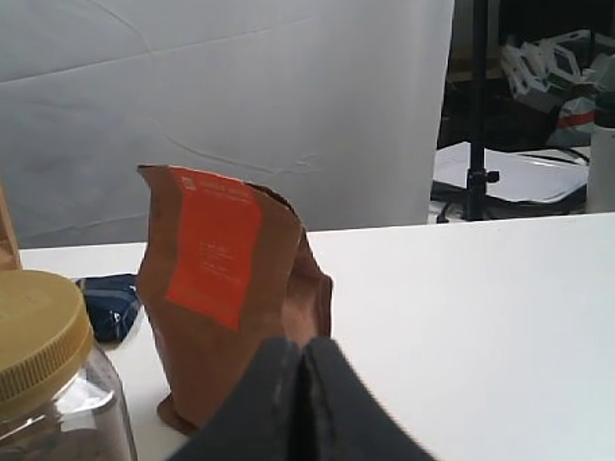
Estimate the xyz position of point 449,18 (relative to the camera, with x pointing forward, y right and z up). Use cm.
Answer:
(97.6, 20.6, 30.8)

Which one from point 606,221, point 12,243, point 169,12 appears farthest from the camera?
point 169,12

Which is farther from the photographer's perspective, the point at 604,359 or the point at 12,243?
the point at 604,359

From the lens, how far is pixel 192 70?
1.030 m

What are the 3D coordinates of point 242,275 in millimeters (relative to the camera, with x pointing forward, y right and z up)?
(372, -37, -25)

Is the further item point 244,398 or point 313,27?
point 313,27

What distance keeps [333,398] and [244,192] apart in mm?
267

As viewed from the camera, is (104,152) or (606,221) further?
(104,152)

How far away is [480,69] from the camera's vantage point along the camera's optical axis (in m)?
1.045

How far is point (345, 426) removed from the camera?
84 mm

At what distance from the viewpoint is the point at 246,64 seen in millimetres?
1034

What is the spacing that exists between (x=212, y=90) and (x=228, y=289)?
2.361ft

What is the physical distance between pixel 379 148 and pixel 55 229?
0.554 metres

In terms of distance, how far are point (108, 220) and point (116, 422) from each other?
0.870 meters

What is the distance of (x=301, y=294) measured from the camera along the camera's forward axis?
0.372 metres

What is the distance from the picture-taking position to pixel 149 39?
100.6 cm

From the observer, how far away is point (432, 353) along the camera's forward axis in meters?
0.510

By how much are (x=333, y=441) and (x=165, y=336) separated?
1.159 feet

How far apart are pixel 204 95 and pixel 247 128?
8.6cm

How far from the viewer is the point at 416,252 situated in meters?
0.667

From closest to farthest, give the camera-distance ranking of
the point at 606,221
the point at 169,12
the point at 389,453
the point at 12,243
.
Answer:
the point at 389,453
the point at 12,243
the point at 606,221
the point at 169,12

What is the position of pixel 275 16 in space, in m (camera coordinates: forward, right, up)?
(1.010, -0.048, 0.324)

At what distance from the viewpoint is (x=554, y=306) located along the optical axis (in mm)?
562
